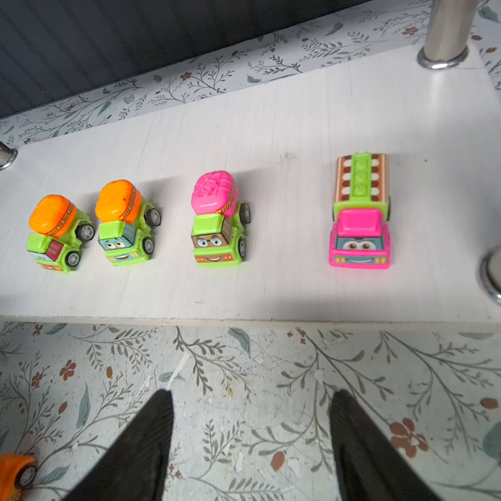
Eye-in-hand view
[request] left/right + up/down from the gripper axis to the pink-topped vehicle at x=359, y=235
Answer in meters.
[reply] 0.052 meters right, 0.032 meters up
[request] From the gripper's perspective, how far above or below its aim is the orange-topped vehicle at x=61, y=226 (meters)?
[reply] 0.004 meters up
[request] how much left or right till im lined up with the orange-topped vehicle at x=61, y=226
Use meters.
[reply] 0.139 meters left
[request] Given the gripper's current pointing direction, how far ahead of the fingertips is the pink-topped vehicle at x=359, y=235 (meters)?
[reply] 0.056 meters
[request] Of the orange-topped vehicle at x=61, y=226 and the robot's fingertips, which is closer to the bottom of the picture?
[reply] the robot's fingertips
